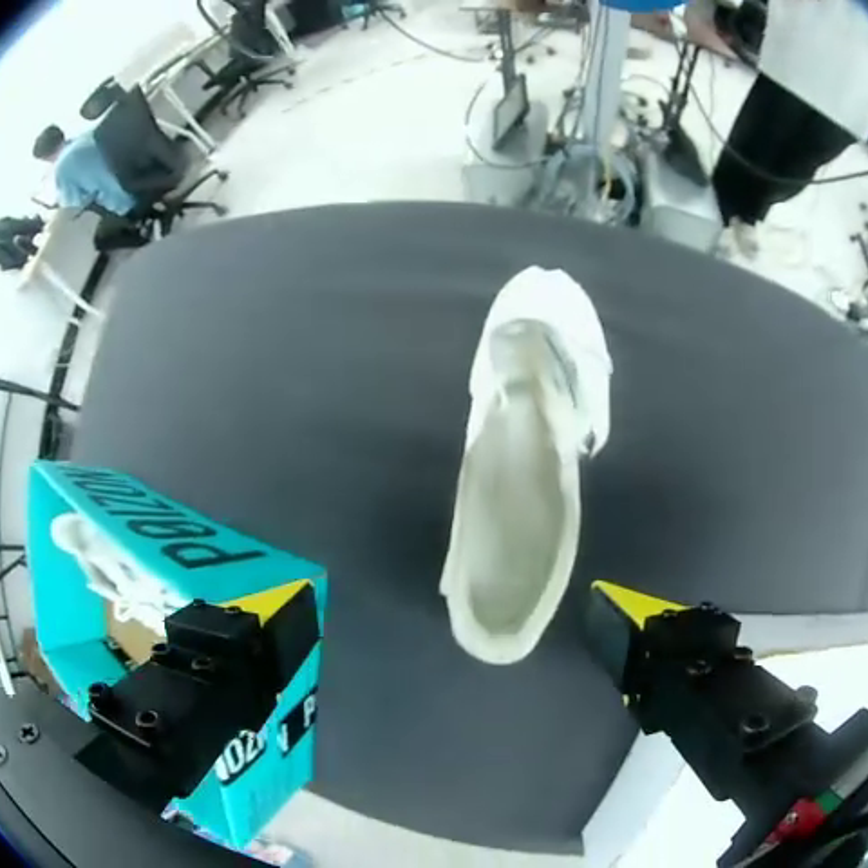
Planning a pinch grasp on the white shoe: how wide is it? 6.7 centimeters
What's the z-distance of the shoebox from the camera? 18.5 centimeters
